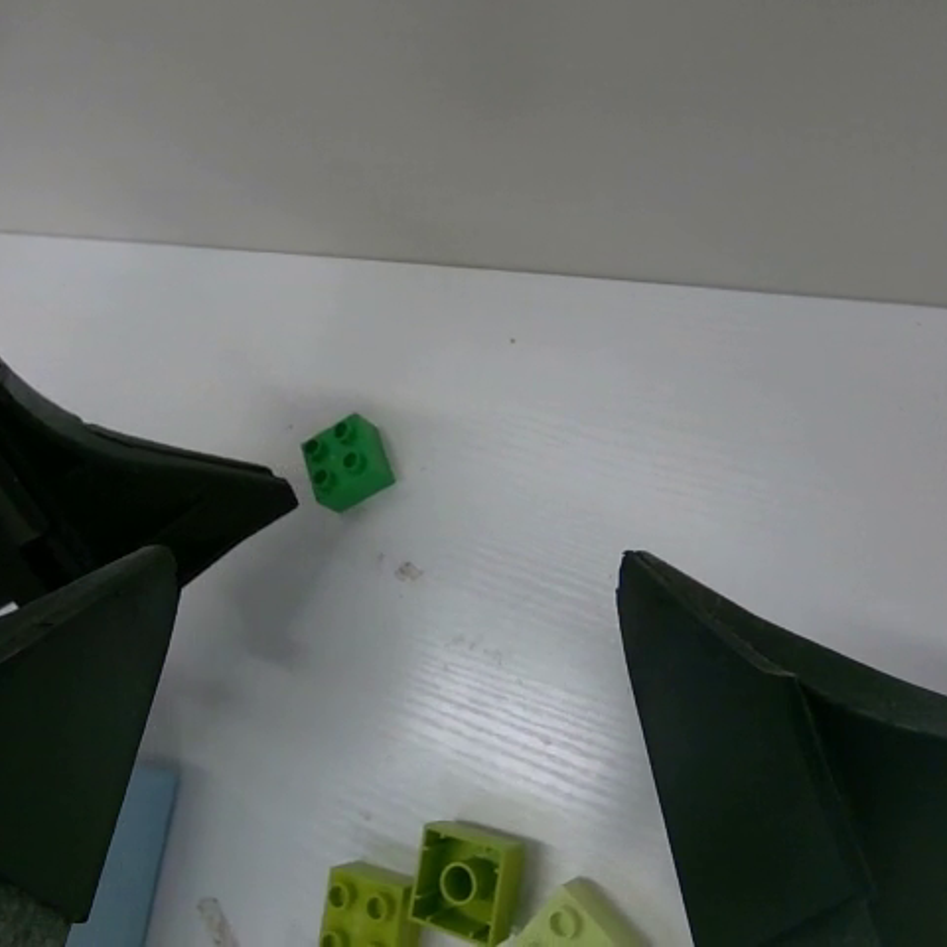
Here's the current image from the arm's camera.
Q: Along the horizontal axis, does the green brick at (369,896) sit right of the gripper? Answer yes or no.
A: No.
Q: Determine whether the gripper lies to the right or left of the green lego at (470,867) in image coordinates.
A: Left.
